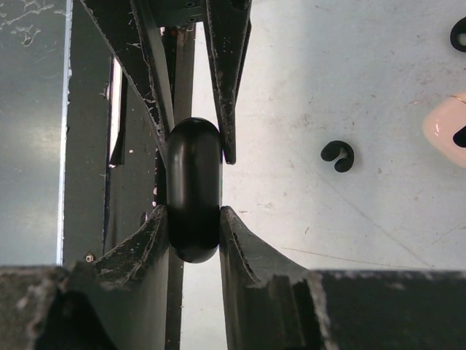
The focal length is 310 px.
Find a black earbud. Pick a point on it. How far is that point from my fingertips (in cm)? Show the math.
Where the fingertips would meet: pixel (194, 213), depth ≈ 14.9 cm
Black earbud: pixel (336, 146), depth ≈ 25.4 cm
Forward = object depth - fingertip depth = 25.4 - 14.9 = 10.5 cm
Right of the fingertips ≈ 11.4 cm
Down from the fingertips ≈ -4.2 cm
Distance = sqrt(forward^2 + right^2 + down^2) = sqrt(10.5^2 + 11.4^2 + (-4.2)^2) = 16.1 cm
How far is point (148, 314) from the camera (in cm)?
7.9
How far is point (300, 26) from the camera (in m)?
0.271
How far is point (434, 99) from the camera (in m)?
0.236
